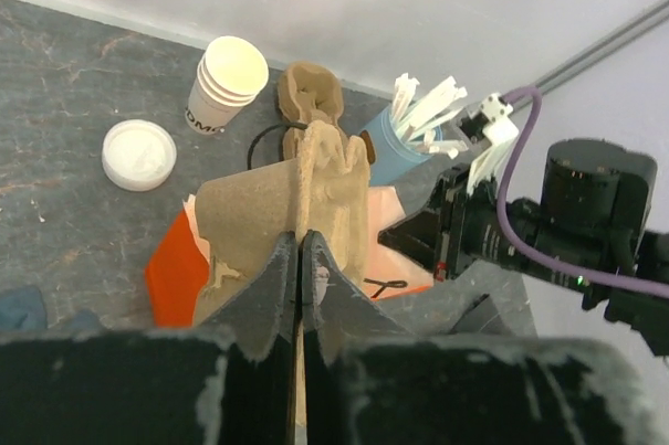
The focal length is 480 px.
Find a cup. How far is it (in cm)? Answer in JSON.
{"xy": [398, 158], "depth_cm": 74.1}
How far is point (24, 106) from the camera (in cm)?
62.1
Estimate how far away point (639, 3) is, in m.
0.836
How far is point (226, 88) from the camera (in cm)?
62.0
